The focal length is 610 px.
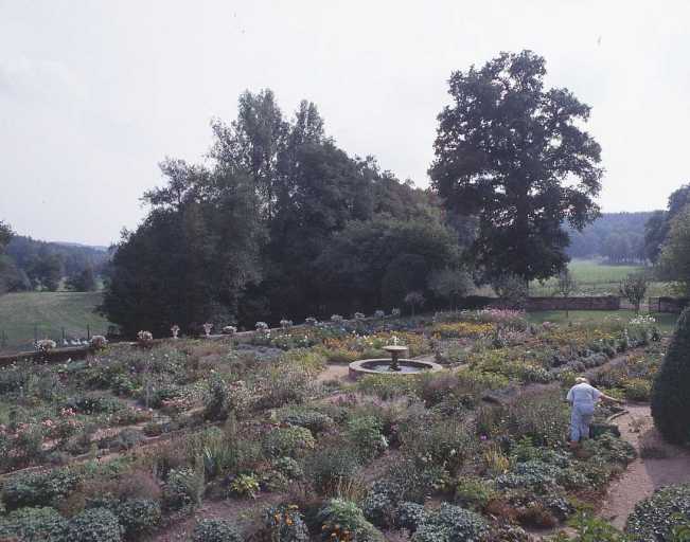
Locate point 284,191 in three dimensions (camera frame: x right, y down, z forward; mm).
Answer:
(-3627, -4805, 36625)

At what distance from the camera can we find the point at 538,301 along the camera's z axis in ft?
99.1

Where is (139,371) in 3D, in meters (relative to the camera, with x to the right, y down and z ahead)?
(-4.59, 2.23, 13.61)

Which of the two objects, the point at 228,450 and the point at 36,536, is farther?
the point at 228,450

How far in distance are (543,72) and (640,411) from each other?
25155 mm

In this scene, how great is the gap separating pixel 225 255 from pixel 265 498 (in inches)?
857

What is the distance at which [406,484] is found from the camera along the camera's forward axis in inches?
258

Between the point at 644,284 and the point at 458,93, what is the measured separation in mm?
13943

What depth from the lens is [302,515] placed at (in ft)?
19.3

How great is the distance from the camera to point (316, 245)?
34.3m

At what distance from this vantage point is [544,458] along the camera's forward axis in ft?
24.9

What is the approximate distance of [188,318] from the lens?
27047mm

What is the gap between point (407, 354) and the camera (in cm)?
1677

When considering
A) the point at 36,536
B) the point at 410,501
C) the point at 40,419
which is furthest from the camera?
the point at 40,419

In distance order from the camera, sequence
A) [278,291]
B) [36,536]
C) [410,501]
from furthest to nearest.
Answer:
[278,291] > [410,501] > [36,536]

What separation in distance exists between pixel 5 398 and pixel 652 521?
1086 centimetres

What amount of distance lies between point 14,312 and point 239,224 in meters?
21.3

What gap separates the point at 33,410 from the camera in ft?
33.7

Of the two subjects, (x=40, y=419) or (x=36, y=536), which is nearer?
(x=36, y=536)

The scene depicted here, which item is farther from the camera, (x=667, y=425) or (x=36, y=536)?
(x=667, y=425)

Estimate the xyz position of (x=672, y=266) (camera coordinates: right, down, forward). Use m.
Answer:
(14.11, -0.21, 26.28)

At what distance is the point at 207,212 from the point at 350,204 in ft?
35.4

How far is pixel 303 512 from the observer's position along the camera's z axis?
19.6 feet
